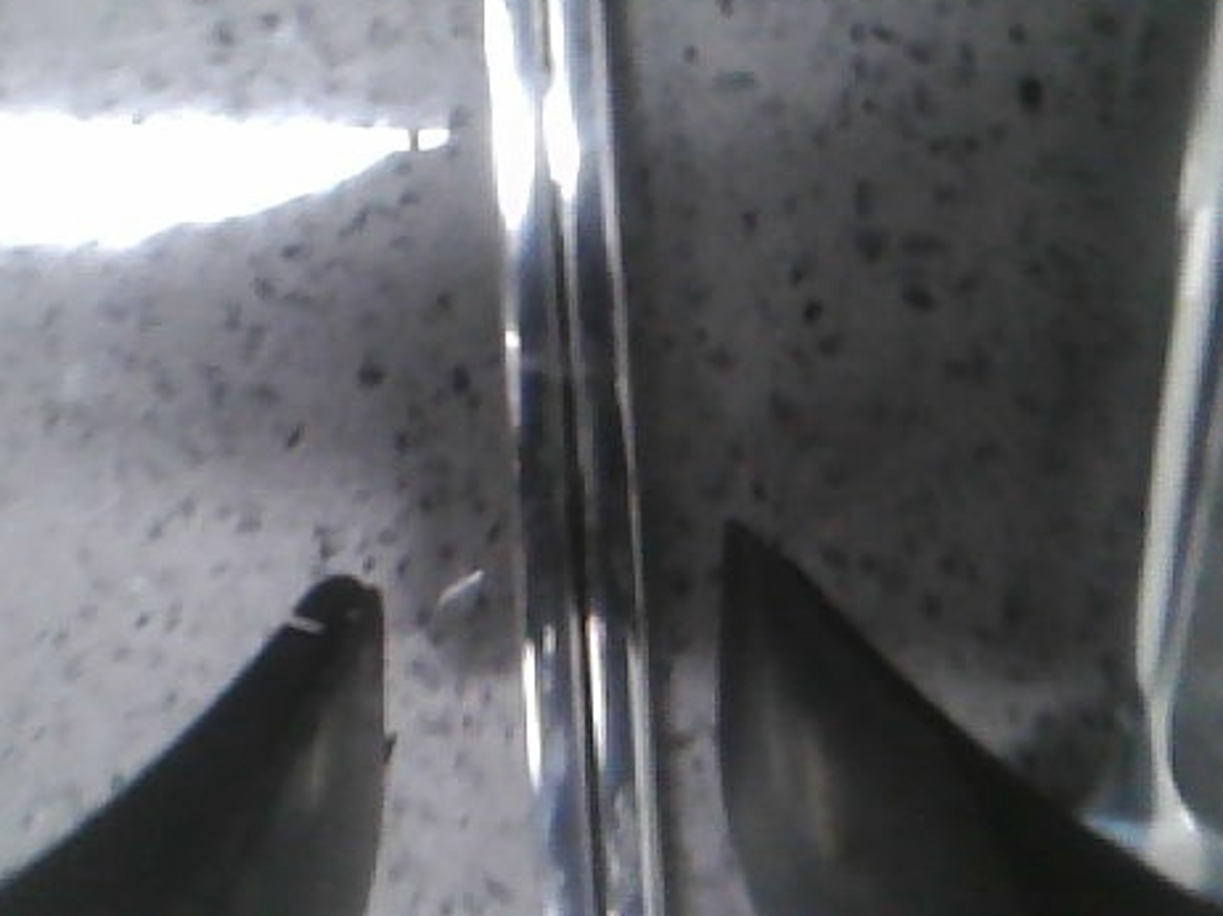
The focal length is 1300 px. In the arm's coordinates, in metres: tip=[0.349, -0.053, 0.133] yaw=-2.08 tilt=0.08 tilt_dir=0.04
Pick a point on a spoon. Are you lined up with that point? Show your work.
Spoon: pixel (1139, 811)
Spot straight below the gripper: (572, 564)
Offset right in the image ≈ 0.060 m
Offset up in the image ≈ -0.029 m
Image right, in the arm's axes = (cos(yaw), sin(yaw)) = (cos(-2.08), sin(-2.08)) = (-0.487, -0.873)
Image up, in the arm's axes = (-sin(yaw), cos(yaw)) = (0.873, -0.487)
Move = offset right * image right + offset up * image up = 0.060 * (-0.487, -0.873) + (-0.029) * (0.873, -0.487) = (-0.055, -0.038) m
New position = tip + move = (0.349, -0.053) + (-0.055, -0.038) = (0.294, -0.091) m
Length of the move = sqrt((-0.055)^2 + (-0.038)^2) = 0.067 m
Lined up (within 0.02 m)? 0.067 >= 0.02, so no
